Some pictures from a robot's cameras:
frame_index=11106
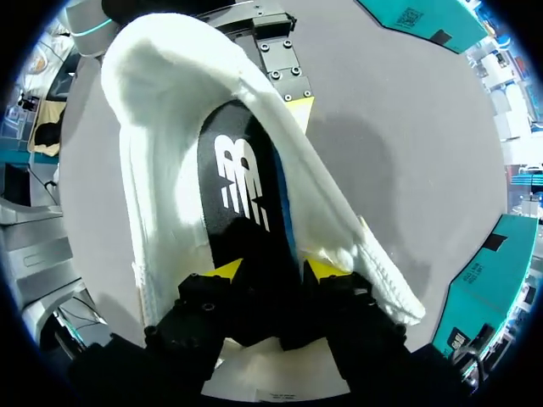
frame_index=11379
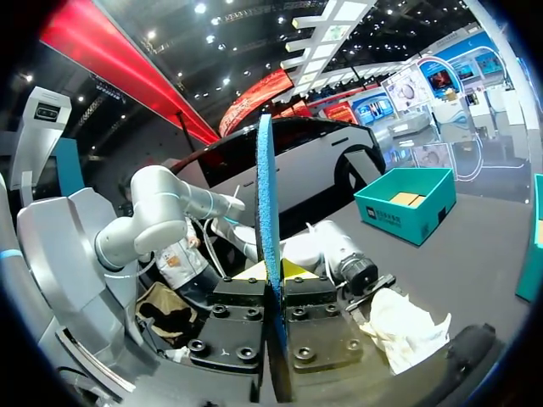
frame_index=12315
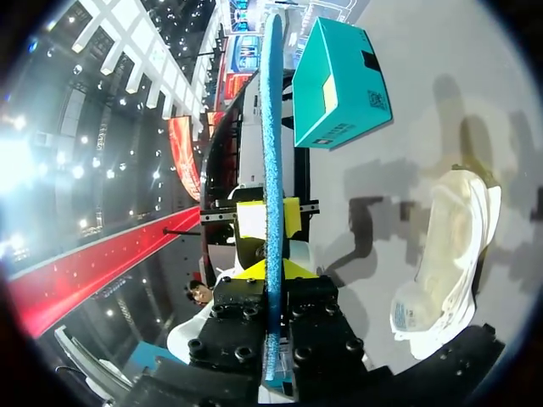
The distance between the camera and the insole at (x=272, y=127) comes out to 7.3 cm.
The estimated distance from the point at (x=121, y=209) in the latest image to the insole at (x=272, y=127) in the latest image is 613.9 cm.
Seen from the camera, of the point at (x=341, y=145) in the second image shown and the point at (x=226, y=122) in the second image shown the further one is the point at (x=226, y=122) in the second image shown.
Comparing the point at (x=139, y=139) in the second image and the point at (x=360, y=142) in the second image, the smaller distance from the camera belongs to the point at (x=360, y=142) in the second image.
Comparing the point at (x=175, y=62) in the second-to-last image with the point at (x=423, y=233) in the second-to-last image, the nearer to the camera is the point at (x=423, y=233) in the second-to-last image.
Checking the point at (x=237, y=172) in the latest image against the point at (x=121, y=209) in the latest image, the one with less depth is the point at (x=237, y=172) in the latest image.
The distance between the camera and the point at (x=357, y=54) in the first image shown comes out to 14.1 cm.
